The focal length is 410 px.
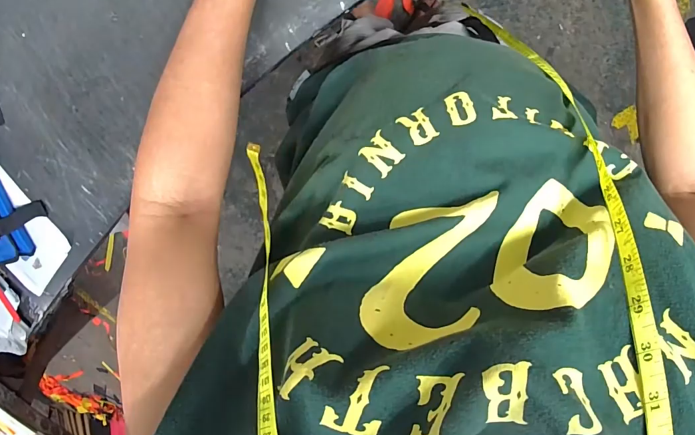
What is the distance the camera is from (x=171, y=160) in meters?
0.278

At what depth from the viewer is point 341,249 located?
0.774ft

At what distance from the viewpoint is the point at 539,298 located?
0.178 meters

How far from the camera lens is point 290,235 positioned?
30.1cm

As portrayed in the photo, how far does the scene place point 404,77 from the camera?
281 mm

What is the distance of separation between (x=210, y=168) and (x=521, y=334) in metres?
0.247

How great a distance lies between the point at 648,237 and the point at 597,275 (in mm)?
42

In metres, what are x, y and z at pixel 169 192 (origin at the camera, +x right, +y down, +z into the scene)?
(-0.132, -0.015, 0.282)

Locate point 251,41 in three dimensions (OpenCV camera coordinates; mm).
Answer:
(-103, -173, 381)

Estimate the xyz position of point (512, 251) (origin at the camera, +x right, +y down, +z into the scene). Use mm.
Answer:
(94, 21, 223)

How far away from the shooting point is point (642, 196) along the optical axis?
209 mm

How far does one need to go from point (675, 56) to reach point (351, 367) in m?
0.353

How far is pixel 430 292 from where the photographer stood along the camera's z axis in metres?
0.221

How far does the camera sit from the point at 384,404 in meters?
0.163

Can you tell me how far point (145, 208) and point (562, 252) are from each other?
273 millimetres

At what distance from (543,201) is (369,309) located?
0.123 metres

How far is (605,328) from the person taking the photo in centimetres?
16.1
